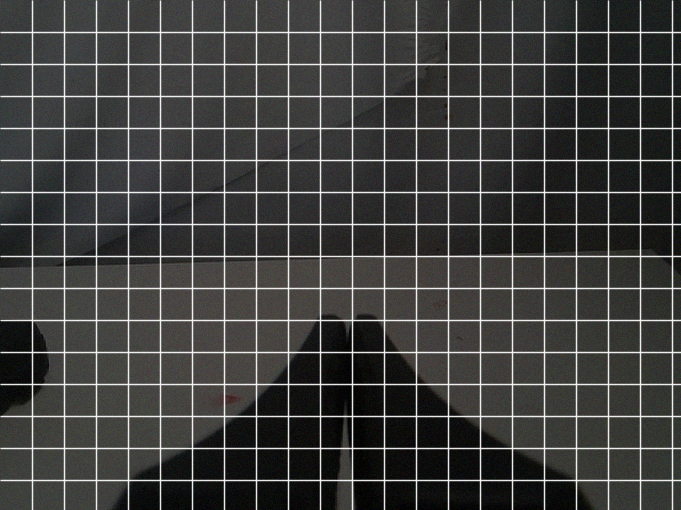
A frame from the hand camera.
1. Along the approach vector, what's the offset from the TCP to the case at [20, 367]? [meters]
0.264 m.
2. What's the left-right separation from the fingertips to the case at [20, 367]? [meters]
0.255 m to the left.
